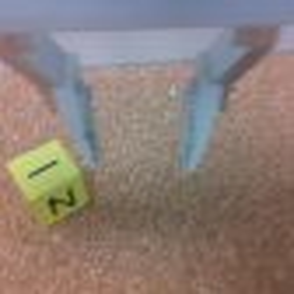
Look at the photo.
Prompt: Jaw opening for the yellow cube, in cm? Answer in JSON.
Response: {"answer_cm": 3.4}

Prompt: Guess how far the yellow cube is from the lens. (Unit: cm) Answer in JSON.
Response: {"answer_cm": 22.0}

